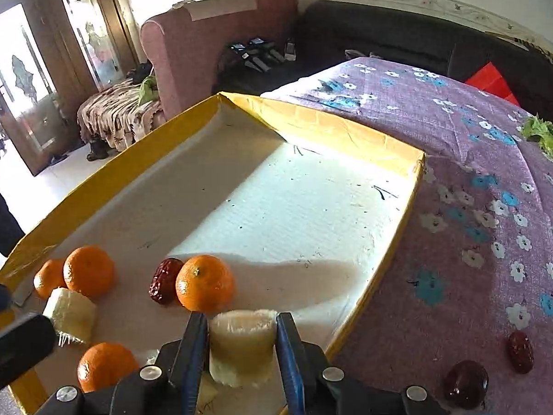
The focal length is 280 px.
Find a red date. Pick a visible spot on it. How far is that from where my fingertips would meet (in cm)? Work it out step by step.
Where the fingertips would meet: pixel (240, 325), depth: about 12.9 cm
Red date: pixel (163, 280), depth: about 16.7 cm
Ahead = object depth - fingertip depth = 16.7 - 12.9 = 3.8 cm
Right of the fingertips: about -4.7 cm
Down from the fingertips: about -1.6 cm
Distance = sqrt(ahead^2 + right^2 + down^2) = sqrt(3.8^2 + (-4.7)^2 + (-1.6)^2) = 6.3 cm
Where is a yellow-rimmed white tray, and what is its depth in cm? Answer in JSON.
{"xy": [412, 188], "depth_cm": 15.6}
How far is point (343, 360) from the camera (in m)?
0.140
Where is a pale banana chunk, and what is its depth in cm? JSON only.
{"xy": [71, 315], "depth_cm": 14.9}
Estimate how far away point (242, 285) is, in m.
0.178
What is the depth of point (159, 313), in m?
0.174
